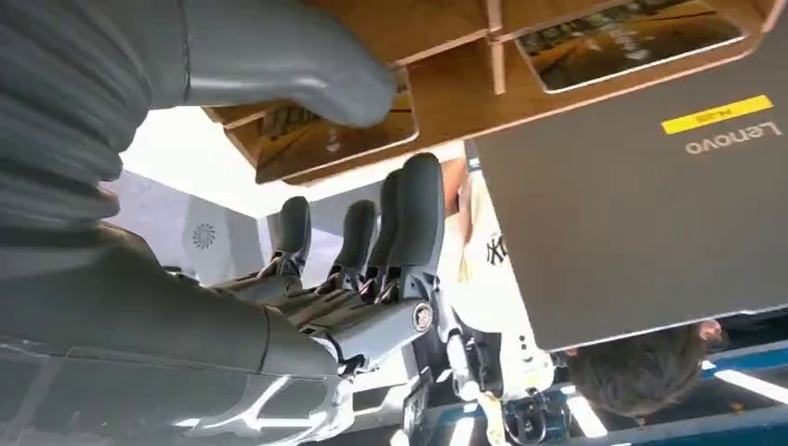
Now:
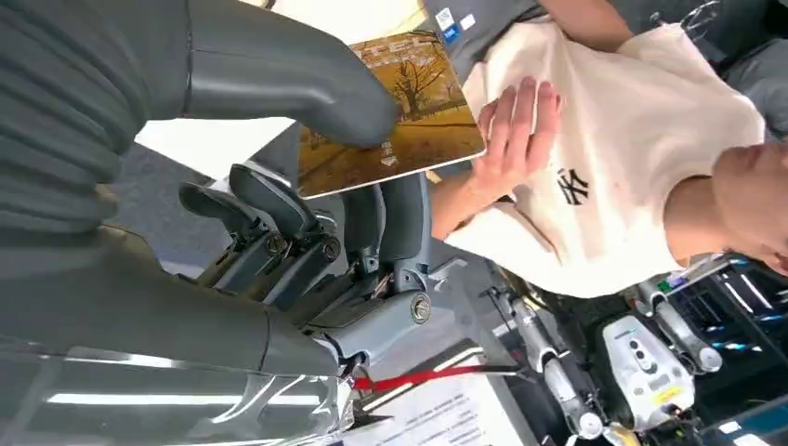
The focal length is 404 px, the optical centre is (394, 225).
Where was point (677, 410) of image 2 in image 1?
[535, 391]
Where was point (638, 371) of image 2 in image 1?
[519, 358]
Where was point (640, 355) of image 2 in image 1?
[524, 347]
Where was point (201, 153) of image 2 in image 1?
[253, 202]
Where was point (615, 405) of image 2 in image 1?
[493, 379]
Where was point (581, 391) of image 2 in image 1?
[471, 364]
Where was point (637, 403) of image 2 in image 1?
[509, 381]
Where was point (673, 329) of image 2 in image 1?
hidden
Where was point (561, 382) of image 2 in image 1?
[458, 353]
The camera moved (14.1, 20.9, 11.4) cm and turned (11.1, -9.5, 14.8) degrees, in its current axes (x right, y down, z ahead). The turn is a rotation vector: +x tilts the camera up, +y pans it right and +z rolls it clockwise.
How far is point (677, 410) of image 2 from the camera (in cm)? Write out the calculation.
Match in image 1: (535, 391)
Lens distortion: small
Corrected for the turn = (535, 391) rotated by (-11.1, 9.5, -14.8) degrees = (693, 450)
Parallax in y = 450 − 410 = 40 px
Pixels from centre = 450 − 225 = 225 px
Depth = (focal length × move down − pixels from centre × move ahead) ÷ parallax = (404 × 20.9 − 225 × 11.4) ÷ 40 = (8443.6 − 2565) ÷ 40 = 5878.6 ÷ 40 = 147.0 cm
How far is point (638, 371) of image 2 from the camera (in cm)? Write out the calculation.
Match in image 1: (519, 358)
Lens distortion: small
Corrected for the turn = (519, 358) rotated by (-11.1, 9.5, -14.8) degrees = (658, 413)
Parallax in y = 413 − 371 = 42 px
Pixels from centre = 413 − 225 = 188 px
Depth = (focal length × move down − pixels from centre × move ahead) ÷ parallax = (404 × 20.9 − 188 × 11.4) ÷ 42 = (8443.6 − 2143.2) ÷ 42 = 6300.4 ÷ 42 = 150.0 cm
